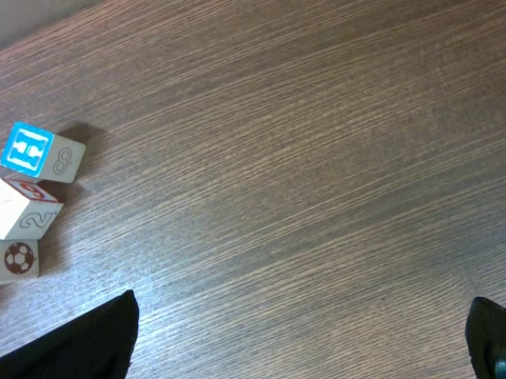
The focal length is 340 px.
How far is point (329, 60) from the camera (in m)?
0.239
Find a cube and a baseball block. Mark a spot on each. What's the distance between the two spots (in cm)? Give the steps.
Cube: at (42, 154), depth ≈ 21.6 cm
Baseball block: at (2, 259), depth ≈ 21.2 cm
Difference across the image ≈ 7.0 cm
Depth difference = 21.6 - 21.2 = 0.4 cm
Straight-line distance = √(difference across the image² + depth difference²) = √(7.0² + 0.4²) = 7.0 cm
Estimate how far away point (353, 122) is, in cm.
23.2
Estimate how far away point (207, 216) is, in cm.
23.3
